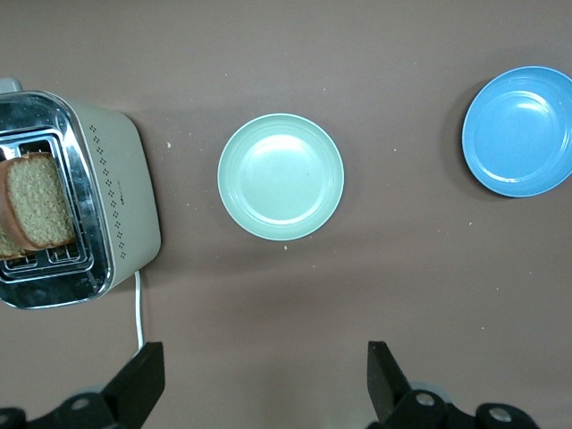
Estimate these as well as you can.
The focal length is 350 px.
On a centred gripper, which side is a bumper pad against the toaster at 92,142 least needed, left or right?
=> right
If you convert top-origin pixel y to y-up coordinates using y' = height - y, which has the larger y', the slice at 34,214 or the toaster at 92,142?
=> the toaster
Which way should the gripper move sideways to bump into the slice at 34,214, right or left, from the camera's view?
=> left
